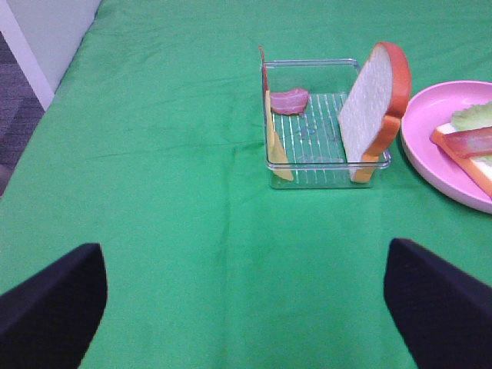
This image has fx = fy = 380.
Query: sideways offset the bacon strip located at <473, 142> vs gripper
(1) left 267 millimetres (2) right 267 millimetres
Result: 2
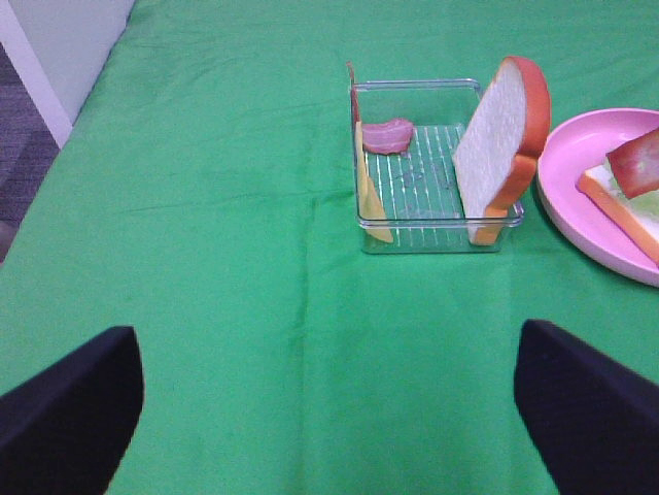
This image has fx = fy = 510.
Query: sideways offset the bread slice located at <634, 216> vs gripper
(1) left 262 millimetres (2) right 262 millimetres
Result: 2
